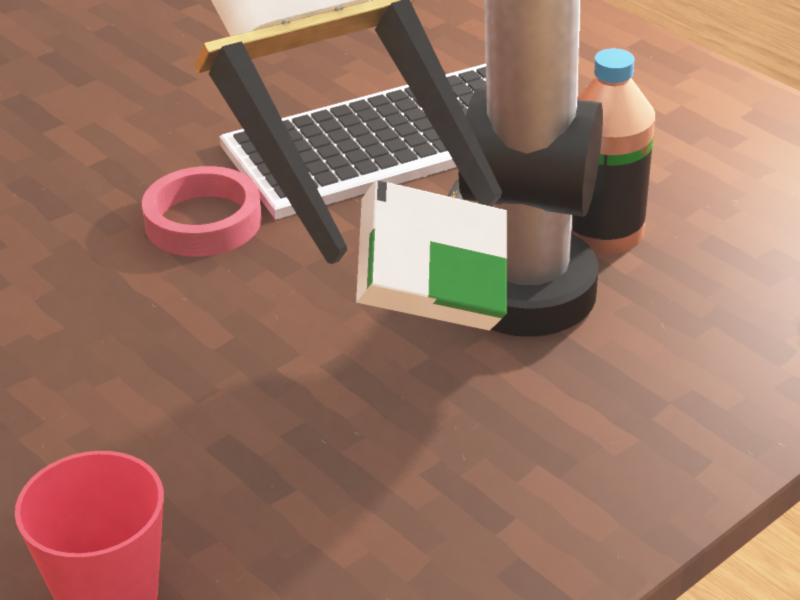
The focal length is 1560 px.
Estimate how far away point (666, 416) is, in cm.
112.4
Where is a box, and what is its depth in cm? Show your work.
Location: (432, 256)
Edge pixels: (360, 240), (505, 270)
Apparent size = √((505 − 360)² + (270 − 240)²) = 148 px
Real size ≈ 7.7 cm
Depth = focal length × real size / apparent size = 1560 × 7.7 / 148 = 81.2 cm
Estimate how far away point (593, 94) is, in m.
1.21
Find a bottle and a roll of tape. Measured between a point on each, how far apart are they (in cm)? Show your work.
Bottle: pixel (618, 157), depth ≈ 121.8 cm
Roll of tape: pixel (204, 234), depth ≈ 127.3 cm
Offset across the image ≈ 33.4 cm
Depth offset = 127.3 − 121.8 = 5.5 cm
Total distance = √(offset across the image² + depth offset²) = √(33.4² + 5.5²) = 33.8 cm
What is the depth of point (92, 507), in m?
1.00
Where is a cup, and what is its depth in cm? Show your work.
Location: (92, 521)
Edge pixels: (17, 525), (161, 525)
Apparent size = 161 − 17 = 144 px
Real size ≈ 8.5 cm
Depth = focal length × real size / apparent size = 1560 × 8.5 / 144 = 92.1 cm
